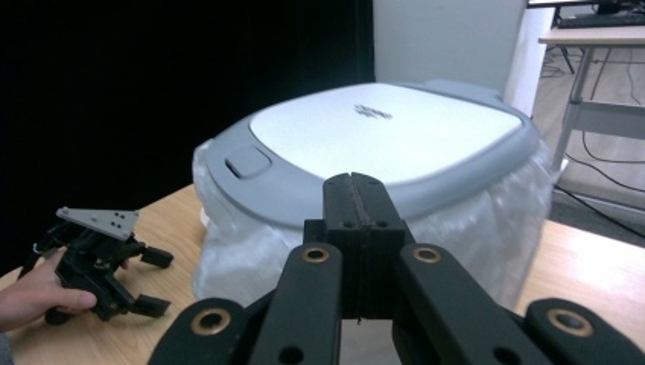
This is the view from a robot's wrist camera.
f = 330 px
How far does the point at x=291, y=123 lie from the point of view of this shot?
241 mm
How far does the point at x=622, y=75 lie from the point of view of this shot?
2600 mm
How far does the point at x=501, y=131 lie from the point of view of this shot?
193 mm
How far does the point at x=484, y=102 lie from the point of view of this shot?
238 mm
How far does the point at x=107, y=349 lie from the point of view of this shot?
378 mm
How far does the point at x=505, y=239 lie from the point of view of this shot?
167 mm
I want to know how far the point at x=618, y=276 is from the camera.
399 mm
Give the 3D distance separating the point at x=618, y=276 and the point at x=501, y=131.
358 mm
